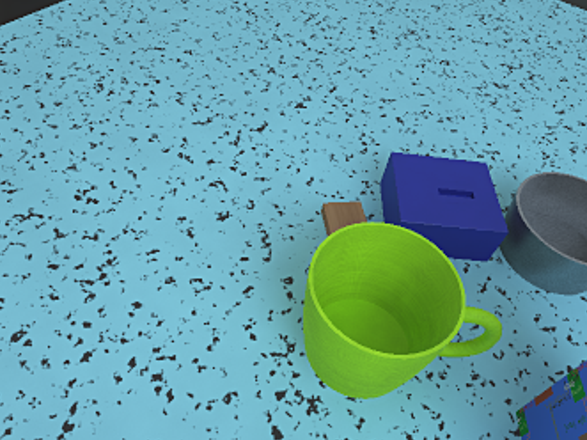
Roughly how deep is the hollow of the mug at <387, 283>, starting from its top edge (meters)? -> 0.078
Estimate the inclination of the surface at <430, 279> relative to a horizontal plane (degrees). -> 86
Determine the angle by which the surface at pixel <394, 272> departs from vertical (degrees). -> 6
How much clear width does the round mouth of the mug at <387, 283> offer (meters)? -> 0.088
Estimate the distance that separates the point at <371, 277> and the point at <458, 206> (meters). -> 0.100
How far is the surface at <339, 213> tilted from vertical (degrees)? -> 90
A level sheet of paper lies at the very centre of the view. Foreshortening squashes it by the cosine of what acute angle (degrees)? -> 41
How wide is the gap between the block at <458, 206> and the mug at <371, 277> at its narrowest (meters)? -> 0.046
